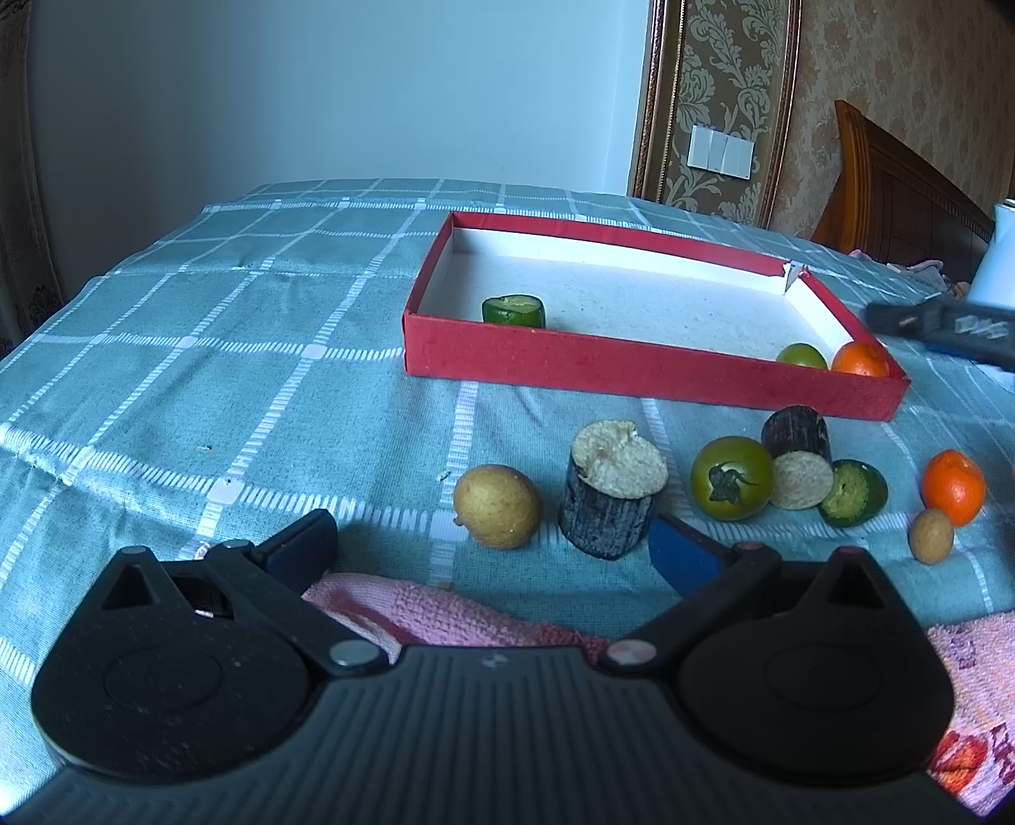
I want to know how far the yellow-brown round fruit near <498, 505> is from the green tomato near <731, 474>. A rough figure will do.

9 cm

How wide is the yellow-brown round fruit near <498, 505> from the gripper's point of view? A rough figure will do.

3 cm

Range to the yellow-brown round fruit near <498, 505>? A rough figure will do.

14 cm

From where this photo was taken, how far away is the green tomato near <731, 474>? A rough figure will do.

15 cm

